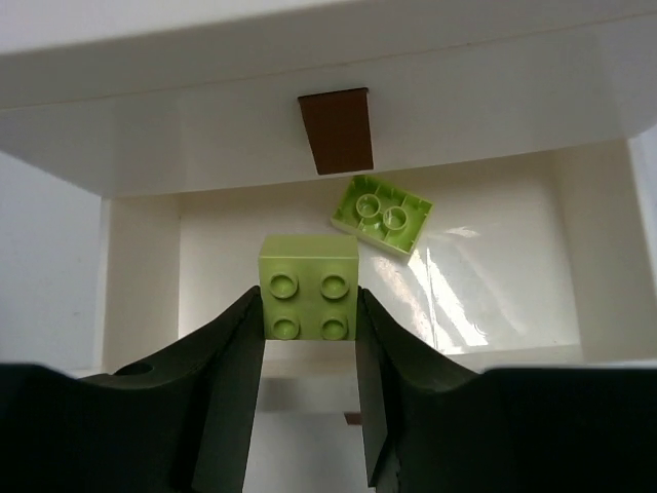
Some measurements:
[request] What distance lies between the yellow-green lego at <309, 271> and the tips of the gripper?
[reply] 2.3 centimetres.
